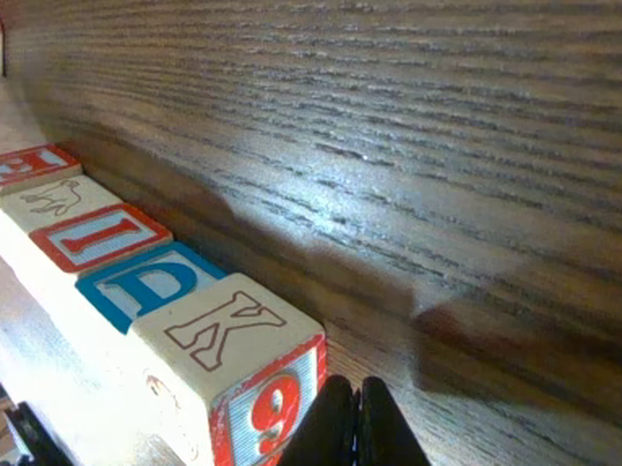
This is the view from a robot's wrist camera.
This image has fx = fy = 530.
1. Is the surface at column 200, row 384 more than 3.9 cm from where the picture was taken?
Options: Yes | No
Yes
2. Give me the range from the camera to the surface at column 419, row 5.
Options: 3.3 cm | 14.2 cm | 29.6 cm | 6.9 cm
6.9 cm
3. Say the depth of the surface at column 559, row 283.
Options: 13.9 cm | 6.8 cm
6.8 cm
